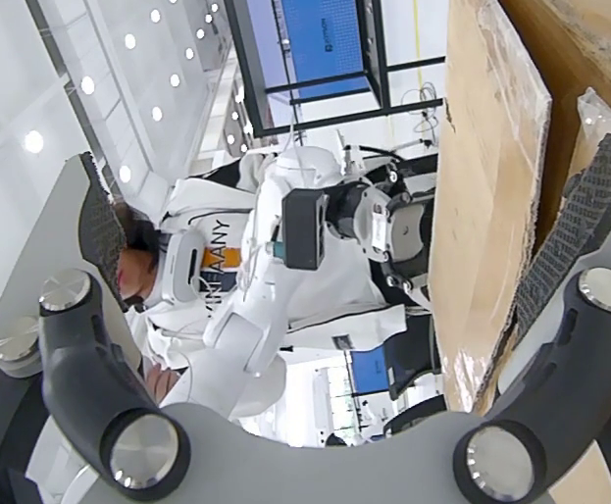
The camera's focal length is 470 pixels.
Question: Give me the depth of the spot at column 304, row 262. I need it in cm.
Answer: 41 centimeters

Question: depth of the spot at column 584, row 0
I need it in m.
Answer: 0.11 meters

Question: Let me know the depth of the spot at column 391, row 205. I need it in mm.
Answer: 424 millimeters

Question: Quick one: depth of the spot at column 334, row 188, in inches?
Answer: 19 inches

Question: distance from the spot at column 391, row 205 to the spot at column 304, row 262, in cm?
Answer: 9 centimeters

